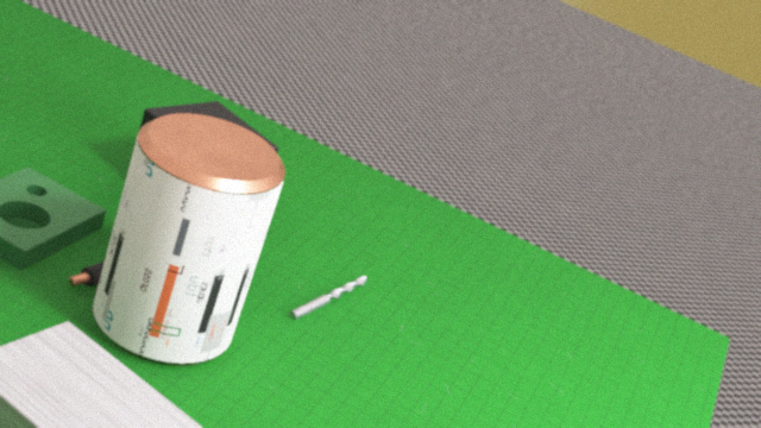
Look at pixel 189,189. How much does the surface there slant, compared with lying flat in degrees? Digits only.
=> 89
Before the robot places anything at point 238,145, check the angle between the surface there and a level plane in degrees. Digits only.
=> 0
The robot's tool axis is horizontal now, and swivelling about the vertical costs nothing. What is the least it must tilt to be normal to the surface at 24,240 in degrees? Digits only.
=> 90
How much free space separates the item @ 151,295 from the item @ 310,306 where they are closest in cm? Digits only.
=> 4
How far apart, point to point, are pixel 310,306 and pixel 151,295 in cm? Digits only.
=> 13
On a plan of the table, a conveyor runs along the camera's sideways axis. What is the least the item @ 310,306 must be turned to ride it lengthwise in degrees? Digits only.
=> 56
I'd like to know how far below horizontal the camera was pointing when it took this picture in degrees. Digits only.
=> 26
